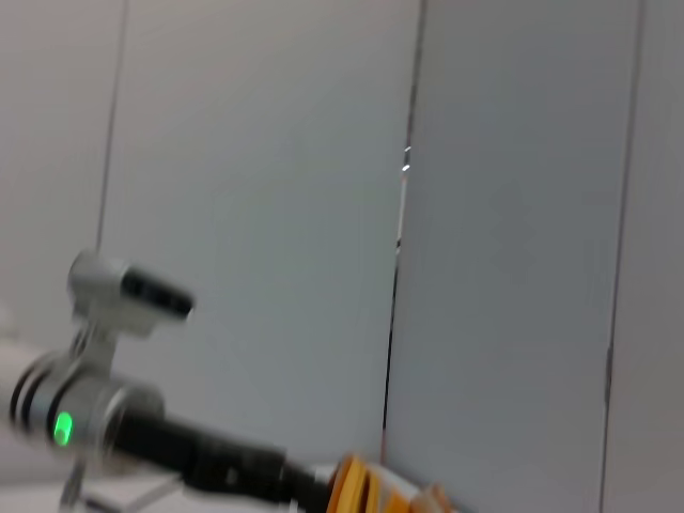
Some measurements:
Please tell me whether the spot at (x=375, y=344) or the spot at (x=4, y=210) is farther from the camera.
the spot at (x=375, y=344)
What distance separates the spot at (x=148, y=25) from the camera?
31.9 in
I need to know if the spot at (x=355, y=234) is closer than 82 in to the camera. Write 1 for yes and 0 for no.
1
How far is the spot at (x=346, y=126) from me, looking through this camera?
37.4 in
